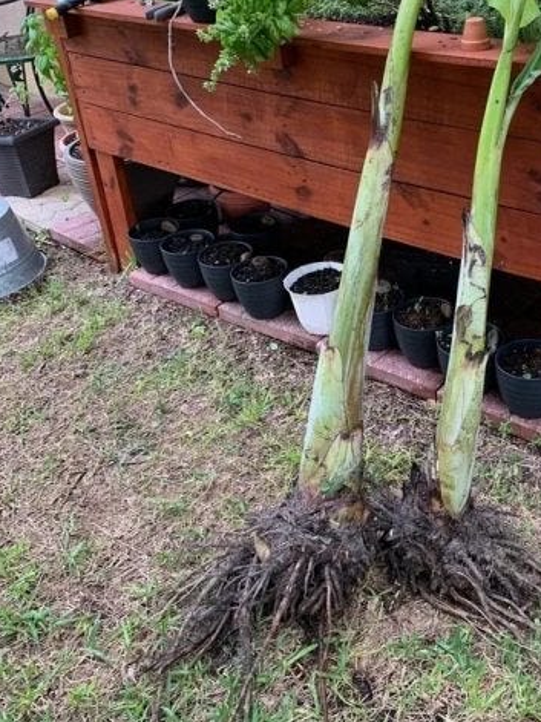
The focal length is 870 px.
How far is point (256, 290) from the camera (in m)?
3.361
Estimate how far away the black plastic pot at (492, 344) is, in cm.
283.0
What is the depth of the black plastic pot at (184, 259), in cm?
366.0
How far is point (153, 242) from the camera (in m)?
3.818
